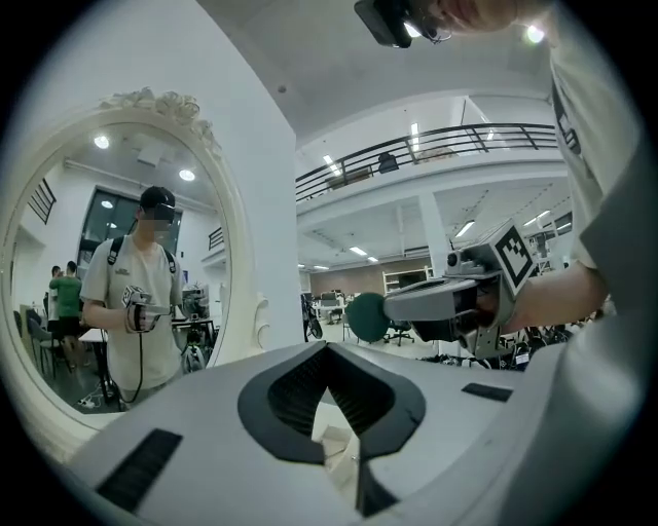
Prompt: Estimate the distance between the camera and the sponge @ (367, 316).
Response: about 0.16 m

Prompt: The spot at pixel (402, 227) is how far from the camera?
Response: about 3.42 m

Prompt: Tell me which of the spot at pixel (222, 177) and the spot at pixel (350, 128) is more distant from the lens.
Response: the spot at pixel (350, 128)

